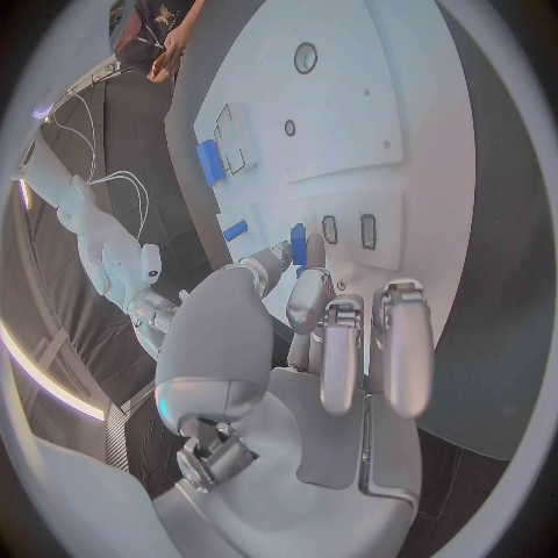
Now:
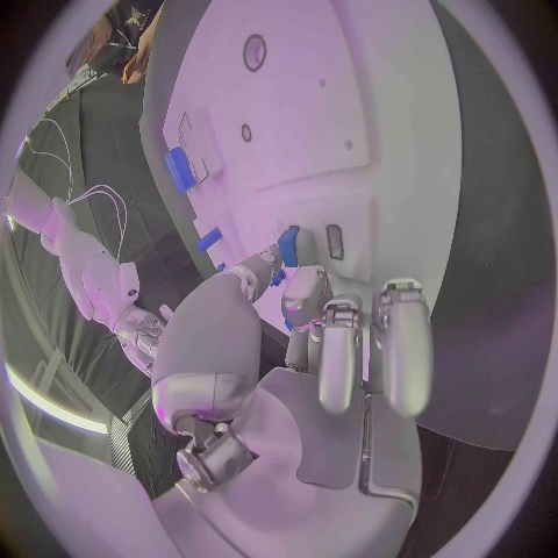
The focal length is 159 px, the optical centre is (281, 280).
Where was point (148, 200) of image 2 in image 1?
[166, 196]
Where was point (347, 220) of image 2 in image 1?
[381, 211]
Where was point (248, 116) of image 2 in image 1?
[293, 113]
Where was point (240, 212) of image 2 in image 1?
[271, 205]
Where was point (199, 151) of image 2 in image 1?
[237, 142]
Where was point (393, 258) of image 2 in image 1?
[420, 249]
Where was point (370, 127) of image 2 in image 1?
[403, 131]
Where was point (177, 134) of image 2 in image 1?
[213, 126]
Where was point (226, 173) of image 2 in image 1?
[261, 166]
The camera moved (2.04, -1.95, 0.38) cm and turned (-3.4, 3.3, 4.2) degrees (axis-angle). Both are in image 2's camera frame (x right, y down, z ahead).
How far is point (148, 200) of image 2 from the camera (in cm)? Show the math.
Match in image 1: (166, 196)
Lens distortion: too large to triangulate
Depth ~ 71.7 cm
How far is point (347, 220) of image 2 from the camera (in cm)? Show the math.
Match in image 1: (381, 211)
Lens distortion: too large to triangulate
Depth ~ 9.5 cm
